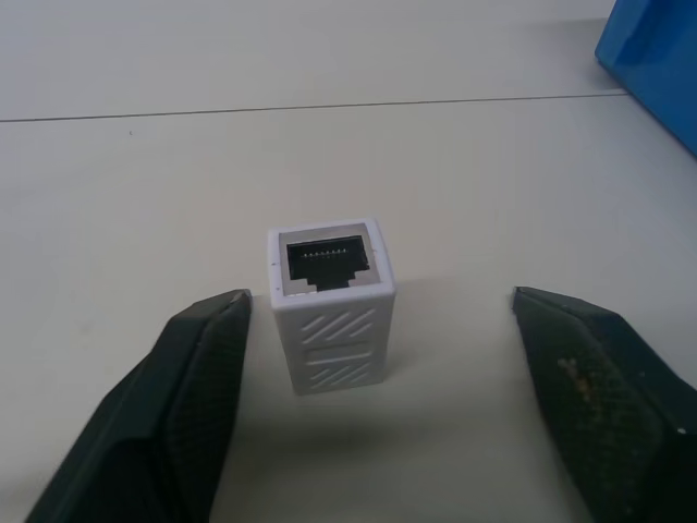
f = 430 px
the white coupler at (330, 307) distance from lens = 7.7 centimetres.
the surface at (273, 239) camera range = 8.7 centimetres.
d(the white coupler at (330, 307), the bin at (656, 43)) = 16.5 centimetres.
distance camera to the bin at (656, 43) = 15.5 centimetres.
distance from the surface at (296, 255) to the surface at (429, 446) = 4.8 centimetres.
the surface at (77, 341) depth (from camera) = 10.2 centimetres.
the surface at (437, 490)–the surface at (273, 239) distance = 5.9 centimetres.
